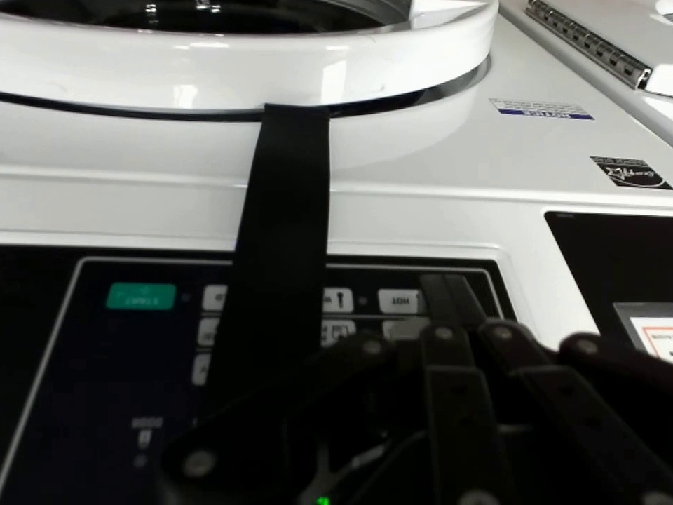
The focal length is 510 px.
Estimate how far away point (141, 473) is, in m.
0.15
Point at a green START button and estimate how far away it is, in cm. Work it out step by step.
Pixel: (141, 297)
Endpoints: (107, 295), (175, 297)
Apparent span = sqrt((175 - 107)^2 + (297 - 295)^2) = 68 px
Real span: about 2.4 cm
Depth = focal length * real span / apparent span = 510 * 2.4 / 68 = 18.0 cm
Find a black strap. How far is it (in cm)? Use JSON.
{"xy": [288, 211], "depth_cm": 22.5}
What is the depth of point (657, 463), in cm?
7.6
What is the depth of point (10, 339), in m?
0.17
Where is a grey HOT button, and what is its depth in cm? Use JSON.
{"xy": [398, 301], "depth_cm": 20.5}
